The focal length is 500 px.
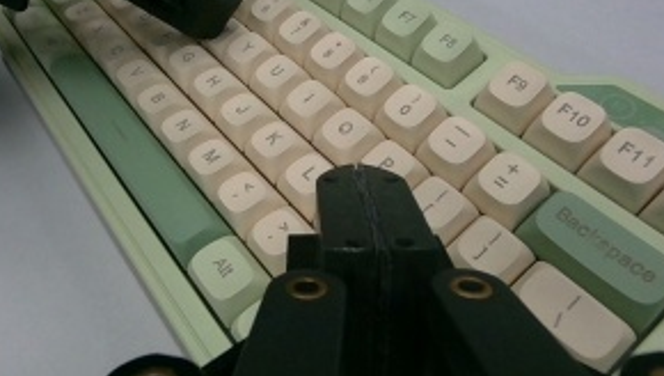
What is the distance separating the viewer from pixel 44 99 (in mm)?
195

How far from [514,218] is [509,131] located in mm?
31

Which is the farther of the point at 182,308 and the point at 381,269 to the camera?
the point at 182,308

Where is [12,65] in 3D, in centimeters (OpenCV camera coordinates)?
(-14.3, -5.5, 21.4)

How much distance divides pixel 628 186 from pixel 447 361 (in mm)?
96

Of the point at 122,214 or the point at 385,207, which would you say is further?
the point at 122,214

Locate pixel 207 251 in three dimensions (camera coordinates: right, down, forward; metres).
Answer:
(-0.036, 0.018, 0.142)

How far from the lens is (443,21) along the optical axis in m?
0.177

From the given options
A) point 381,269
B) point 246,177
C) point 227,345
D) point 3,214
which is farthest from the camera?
point 3,214

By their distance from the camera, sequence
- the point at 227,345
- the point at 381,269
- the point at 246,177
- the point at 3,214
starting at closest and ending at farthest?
the point at 381,269 → the point at 227,345 → the point at 246,177 → the point at 3,214

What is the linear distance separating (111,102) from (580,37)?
0.633ft

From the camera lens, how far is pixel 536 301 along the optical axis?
12.2 cm

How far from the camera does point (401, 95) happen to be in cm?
15.8

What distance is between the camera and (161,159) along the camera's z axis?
164 mm

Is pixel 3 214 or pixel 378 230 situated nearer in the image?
pixel 378 230

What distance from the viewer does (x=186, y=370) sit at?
5.7 centimetres

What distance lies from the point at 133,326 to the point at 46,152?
3.84 inches

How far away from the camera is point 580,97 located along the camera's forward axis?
0.473 feet

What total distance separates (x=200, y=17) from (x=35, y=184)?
0.099m

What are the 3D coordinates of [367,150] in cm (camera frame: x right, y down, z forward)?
(1.1, -1.2, 15.5)

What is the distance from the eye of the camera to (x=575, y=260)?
124 mm

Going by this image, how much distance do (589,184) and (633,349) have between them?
0.044 metres

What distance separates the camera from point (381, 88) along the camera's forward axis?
162 mm
